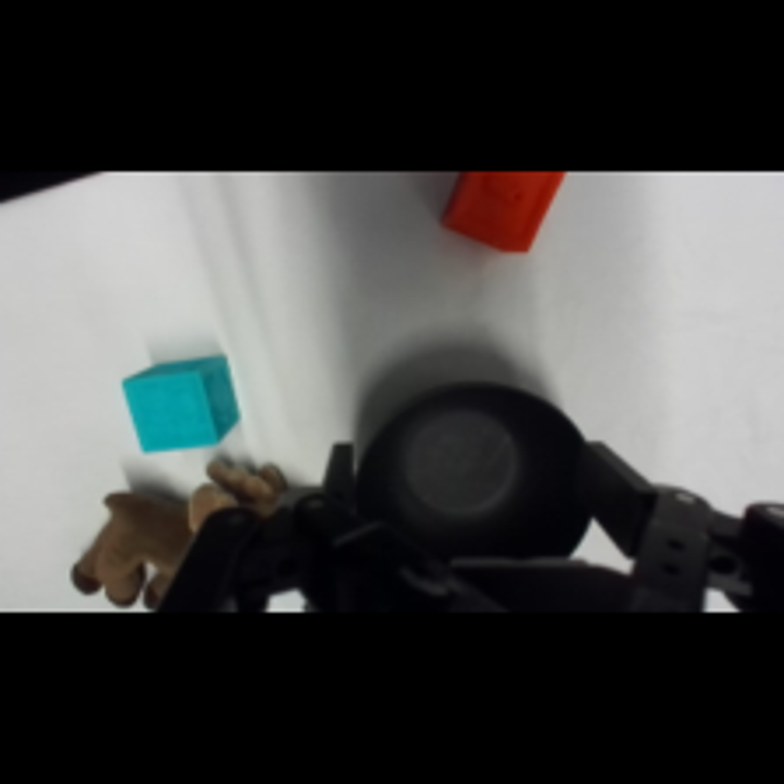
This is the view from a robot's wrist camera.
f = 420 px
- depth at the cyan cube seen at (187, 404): 0.296m.
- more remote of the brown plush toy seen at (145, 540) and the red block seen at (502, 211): The brown plush toy.
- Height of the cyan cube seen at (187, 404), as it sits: 0.052m.
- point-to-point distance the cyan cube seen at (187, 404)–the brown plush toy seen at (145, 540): 0.123m.
